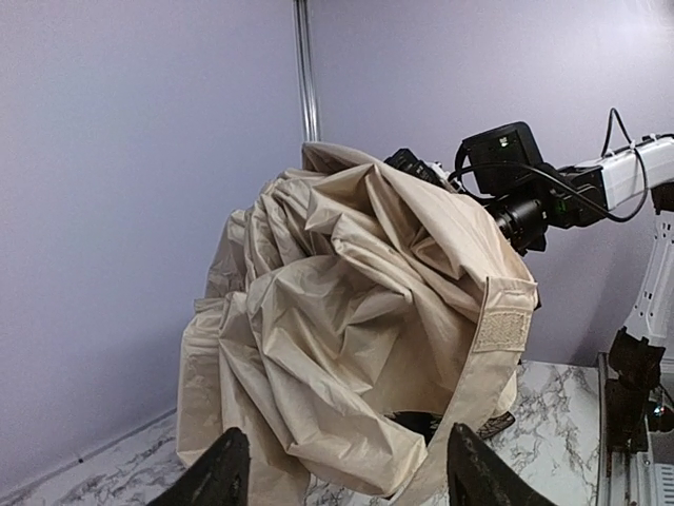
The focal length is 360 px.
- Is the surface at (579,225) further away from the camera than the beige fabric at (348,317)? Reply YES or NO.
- YES.
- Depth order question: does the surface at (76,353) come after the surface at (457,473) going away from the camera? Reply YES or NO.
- YES.
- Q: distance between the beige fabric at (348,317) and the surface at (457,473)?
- 10.9 cm.
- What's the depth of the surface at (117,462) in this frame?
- 44.6 cm.
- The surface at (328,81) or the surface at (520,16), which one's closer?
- The surface at (520,16).
